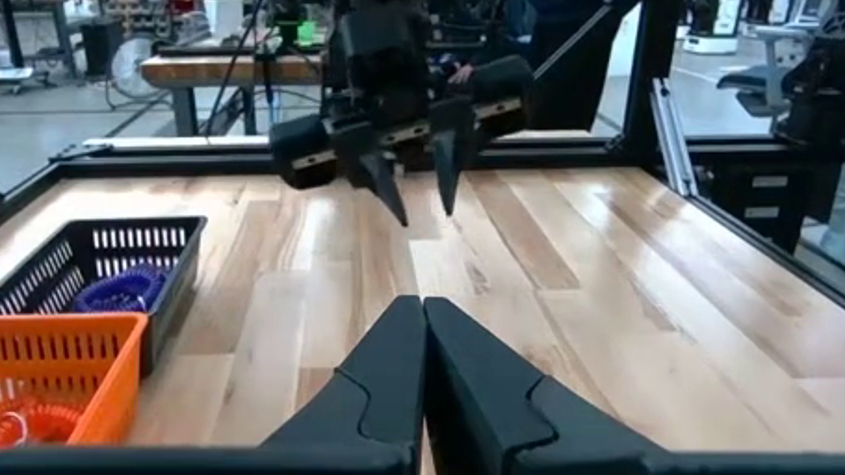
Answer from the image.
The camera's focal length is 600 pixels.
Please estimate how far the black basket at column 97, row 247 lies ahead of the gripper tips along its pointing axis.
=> Around 35 centimetres to go.
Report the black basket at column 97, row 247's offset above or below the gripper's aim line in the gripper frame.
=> You'd move 13 centimetres down.
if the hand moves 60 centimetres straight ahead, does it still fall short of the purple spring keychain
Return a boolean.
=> false
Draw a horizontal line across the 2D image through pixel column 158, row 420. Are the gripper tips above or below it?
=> In the 2D image, the gripper tips are above pixel column 158, row 420.
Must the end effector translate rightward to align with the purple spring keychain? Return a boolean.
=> false
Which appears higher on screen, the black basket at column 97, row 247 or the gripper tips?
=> The black basket at column 97, row 247 is higher in the image.
